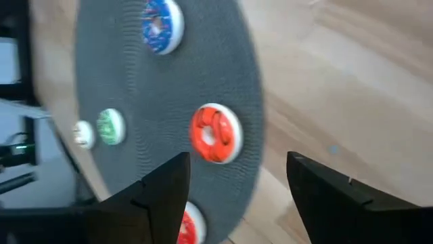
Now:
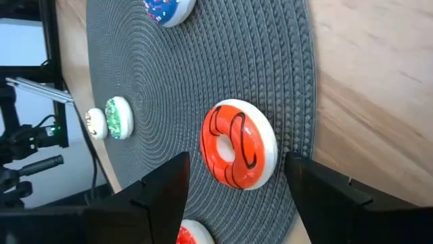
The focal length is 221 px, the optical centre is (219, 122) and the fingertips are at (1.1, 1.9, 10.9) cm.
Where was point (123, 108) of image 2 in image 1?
[116, 117]
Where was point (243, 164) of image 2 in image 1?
[221, 145]
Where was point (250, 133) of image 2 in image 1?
[225, 123]
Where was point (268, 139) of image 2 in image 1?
[236, 127]
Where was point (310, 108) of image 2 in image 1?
[260, 106]
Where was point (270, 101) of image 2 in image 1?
[236, 103]
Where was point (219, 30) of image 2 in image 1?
[200, 57]
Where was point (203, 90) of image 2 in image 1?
[188, 99]
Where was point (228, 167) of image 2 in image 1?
[210, 148]
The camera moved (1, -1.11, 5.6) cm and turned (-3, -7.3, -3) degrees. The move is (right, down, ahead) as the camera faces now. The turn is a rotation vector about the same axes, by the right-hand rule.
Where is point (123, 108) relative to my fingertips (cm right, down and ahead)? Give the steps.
Match in image 1: (116, 117)
Lens distortion: small
Corrected for the turn = (116, 117) rotated by (3, 7.3, 3) degrees = (149, 101)
Disparity in x = 149 - 123 = 26 px
Pixels from centre = 149 - 219 = -70 px
Depth = (focal length · move right - pixels from centre · move ahead) / disparity = (221 · 1 - (-70) · 5.6) / 26 = (221 - (-392)) / 26 = 613 / 26 = 23.6 cm
Right of the camera ≈ -10.4 cm
Down from the camera ≈ -1.6 cm
Offset = (right, down, depth) - fingertips = (-10.4, -1.6, 23.6) - (1.1, 1.9, 10.9) = (-11.5, -3.5, 12.7) cm
Between the fingers? no
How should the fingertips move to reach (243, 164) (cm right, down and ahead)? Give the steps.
Match in image 1: (221, 145)
Lens distortion: small
Corrected for the turn = (221, 145) rotated by (3, 7.3, 3) degrees = (248, 134)
Disparity in y = 134 - 164 = -30 px
Pixels from centre = 134 - 122 = 12 px
Depth = (focal length · move down - pixels from centre · move ahead) / disparity = (221 · (-1.11) - 12 · 5.6) / (-30) = (-245.31 - 67.2) / (-30) = -312.51 / (-30) = 10.4 cm
Right of the camera = (x - centre x) · depth / focal length = (243 - 219) · 10.4 / 221 = 1.1 cm
Down from the camera = (y - centre y) · depth / focal length = (164 - 122) · 10.4 / 221 = 2.0 cm
Offset = (right, down, depth) - fingertips = (1.1, 2.0, 10.4) - (1.1, 1.9, 10.9) = (0.0, 0.1, -0.5) cm
Between the fingers? yes
